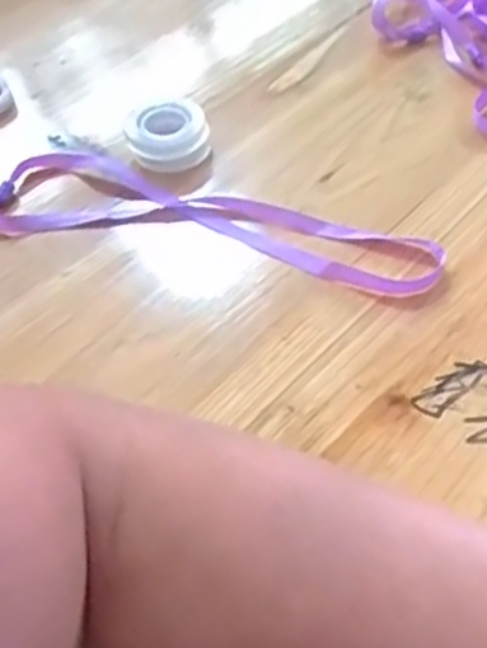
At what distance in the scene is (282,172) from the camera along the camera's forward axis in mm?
452

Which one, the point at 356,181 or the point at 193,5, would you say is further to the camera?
the point at 193,5

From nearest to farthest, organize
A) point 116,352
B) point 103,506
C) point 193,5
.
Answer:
point 103,506
point 116,352
point 193,5

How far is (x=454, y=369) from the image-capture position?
363mm

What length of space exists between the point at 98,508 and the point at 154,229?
0.22m

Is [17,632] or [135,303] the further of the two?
[135,303]

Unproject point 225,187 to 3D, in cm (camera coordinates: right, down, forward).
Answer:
(-1.0, -7.9, 44.5)

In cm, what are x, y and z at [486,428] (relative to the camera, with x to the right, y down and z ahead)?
(10.8, 4.7, 34.3)

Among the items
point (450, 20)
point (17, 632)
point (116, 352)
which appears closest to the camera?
point (17, 632)

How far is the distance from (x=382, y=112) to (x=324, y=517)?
1.038ft

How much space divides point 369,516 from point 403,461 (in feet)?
0.30

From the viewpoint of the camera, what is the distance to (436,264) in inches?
15.76

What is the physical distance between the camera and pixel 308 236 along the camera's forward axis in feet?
1.38

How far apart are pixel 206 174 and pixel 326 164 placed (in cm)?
7.2

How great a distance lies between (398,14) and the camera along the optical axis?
1.835 feet

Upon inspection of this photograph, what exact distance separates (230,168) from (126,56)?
7.21 inches

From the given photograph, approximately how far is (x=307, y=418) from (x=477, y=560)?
0.424ft

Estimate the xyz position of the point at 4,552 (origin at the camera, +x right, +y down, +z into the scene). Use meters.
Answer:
(-0.062, 0.059, 0.211)

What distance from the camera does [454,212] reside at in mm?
426

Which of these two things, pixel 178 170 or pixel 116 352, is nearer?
pixel 116 352

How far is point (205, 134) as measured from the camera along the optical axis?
0.46 m

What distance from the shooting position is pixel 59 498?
0.23 metres

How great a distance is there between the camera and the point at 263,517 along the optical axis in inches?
9.65
